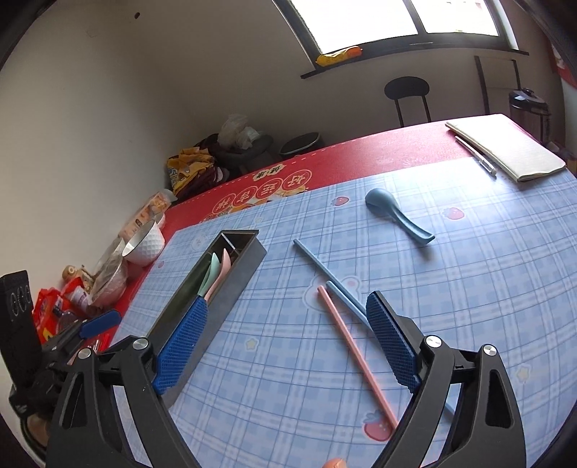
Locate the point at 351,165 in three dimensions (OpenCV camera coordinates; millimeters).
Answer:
(134, -151, 420)

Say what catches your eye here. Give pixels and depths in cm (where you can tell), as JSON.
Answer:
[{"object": "folded cream cloth", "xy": [505, 148]}, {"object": "blue plaid mat", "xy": [487, 288]}, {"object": "dark blue spoon", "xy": [393, 214], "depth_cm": 26.5}, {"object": "pen", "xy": [476, 155]}, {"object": "loose pink chopstick", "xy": [351, 343], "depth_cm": 18.0}]

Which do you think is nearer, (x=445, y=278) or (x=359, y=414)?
(x=359, y=414)

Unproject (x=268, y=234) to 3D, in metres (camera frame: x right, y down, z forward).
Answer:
(-0.027, -0.009, 0.378)

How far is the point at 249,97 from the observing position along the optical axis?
3.565 ft

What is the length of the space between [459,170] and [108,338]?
0.82 m

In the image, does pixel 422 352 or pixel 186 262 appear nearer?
pixel 422 352

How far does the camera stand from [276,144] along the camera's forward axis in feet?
4.15

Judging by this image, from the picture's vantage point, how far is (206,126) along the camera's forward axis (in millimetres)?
1255

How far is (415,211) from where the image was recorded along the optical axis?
0.844 feet

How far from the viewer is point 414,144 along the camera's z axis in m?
0.37

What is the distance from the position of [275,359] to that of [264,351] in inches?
0.71

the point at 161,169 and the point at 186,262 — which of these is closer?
the point at 186,262

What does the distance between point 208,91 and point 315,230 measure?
127.9cm

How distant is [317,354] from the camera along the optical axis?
0.633 feet

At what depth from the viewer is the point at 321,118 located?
1100mm

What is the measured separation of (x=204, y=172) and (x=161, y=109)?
0.61 metres

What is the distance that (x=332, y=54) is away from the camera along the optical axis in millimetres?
839
